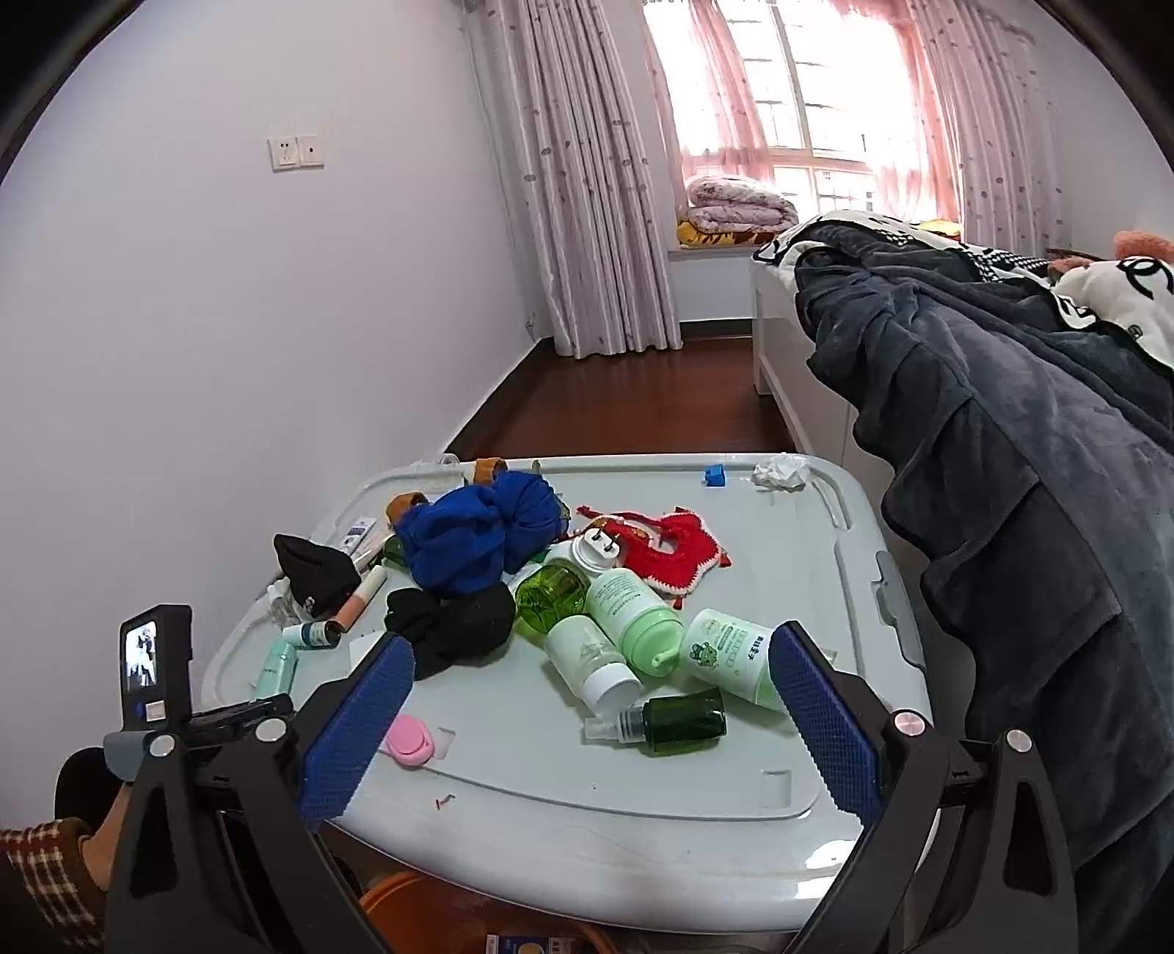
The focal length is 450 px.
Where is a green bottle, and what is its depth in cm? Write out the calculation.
Position in the image: (552, 594)
Edges: (522, 618), (580, 576)
Apparent size = √((580 - 522)² + (618 - 576)²) = 72 px
Physical size ≈ 5.4 cm
Depth = focal length · physical size / apparent size = 450 · 5.4 / 72 = 33.8 cm
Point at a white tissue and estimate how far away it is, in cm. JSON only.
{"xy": [784, 472], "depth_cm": 41.8}
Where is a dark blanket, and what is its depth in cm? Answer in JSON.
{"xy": [972, 442], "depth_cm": 24.5}
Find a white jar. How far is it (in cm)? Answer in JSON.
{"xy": [585, 657], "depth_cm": 27.5}
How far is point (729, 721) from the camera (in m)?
0.257
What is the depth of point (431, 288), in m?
1.169
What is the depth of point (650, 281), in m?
1.737
